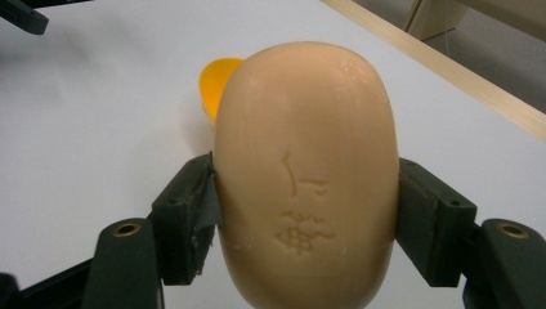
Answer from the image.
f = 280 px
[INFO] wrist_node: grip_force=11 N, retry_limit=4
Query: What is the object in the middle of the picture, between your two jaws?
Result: It looks like a tan bar of soap with markings pressed into it.
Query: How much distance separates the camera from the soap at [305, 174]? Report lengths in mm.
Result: 75 mm
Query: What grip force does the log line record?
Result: The log line records a grip force of 11 N.
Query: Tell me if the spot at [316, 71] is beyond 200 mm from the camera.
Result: nope
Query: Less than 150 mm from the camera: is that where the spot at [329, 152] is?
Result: yep
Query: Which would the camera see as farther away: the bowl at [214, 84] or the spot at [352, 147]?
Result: the bowl at [214, 84]
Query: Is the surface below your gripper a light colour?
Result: Yes, the surface is white.
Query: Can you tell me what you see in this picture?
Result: My dark gripper jaws are holding a smooth tan bar that looks like soap above a white surface, with a yellow-orange rounded object partly hidden behind it and a strip of light wood at the upper right.
